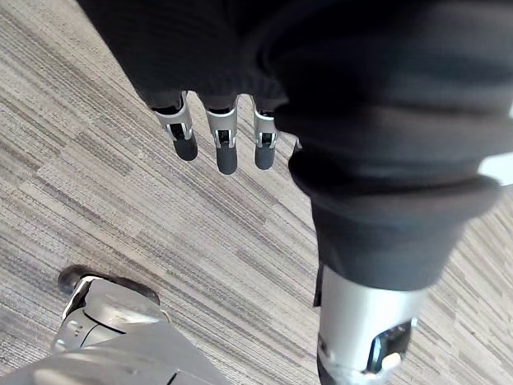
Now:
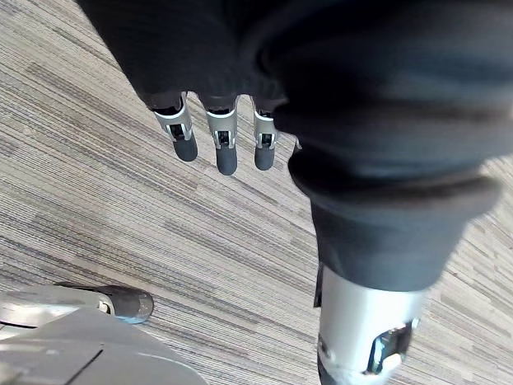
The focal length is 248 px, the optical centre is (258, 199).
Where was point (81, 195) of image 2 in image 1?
[177, 218]
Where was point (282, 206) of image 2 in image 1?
hidden
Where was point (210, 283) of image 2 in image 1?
[267, 312]
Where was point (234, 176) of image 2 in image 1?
[295, 214]
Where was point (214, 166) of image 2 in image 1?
[281, 203]
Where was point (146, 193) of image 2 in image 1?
[226, 222]
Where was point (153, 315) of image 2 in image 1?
[219, 335]
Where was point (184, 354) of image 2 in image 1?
[240, 375]
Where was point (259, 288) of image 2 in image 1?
[306, 323]
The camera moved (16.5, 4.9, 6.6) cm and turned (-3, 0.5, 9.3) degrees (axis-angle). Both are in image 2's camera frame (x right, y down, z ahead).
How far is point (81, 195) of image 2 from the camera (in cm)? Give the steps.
Same point in image 1: (177, 218)
Lens distortion: small
With the camera's turn undone = (177, 218) rotated by (3, -0.5, -9.3) degrees = (178, 218)
Shift in x = 178 - 81 = 97 px
Pixels from centre = 178 - 258 = -80 px
Depth = (focal length × move right - pixels from centre × move ahead) / shift = (248 × 16.5 - (-80) × 6.6) / 97 = (4092 - (-528)) / 97 = 4620 / 97 = 47.6 cm
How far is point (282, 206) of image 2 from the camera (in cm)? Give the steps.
Same point in image 1: hidden, so can't triangulate
Estimated depth ≈ 68.9 cm
